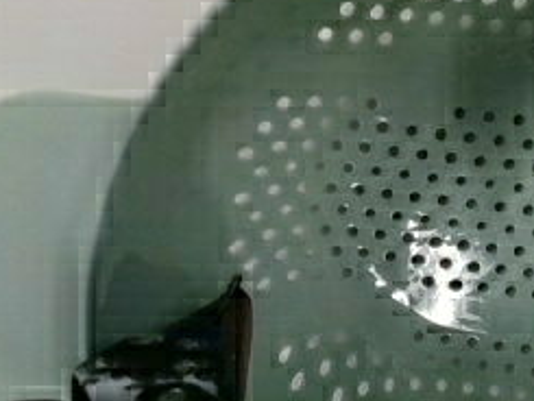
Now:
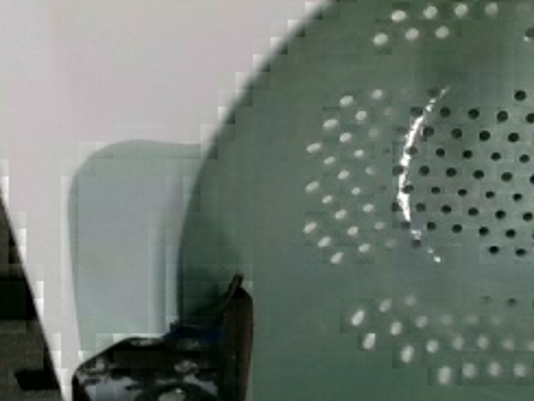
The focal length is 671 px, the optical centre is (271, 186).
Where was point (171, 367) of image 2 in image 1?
on the gripper
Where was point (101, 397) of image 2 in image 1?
on the gripper
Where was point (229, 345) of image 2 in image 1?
on the gripper
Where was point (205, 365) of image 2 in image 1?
on the gripper
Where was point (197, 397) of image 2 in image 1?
on the gripper
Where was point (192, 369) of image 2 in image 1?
on the gripper
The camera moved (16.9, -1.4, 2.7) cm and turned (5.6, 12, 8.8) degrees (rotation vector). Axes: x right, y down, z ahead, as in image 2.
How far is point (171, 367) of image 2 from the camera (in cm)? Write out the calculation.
Same point in image 1: it moves with the camera, so can't triangulate
Estimated depth: about 11.4 cm
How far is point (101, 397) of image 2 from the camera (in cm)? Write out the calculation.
Same point in image 1: it moves with the camera, so can't triangulate
Estimated depth: about 10.6 cm
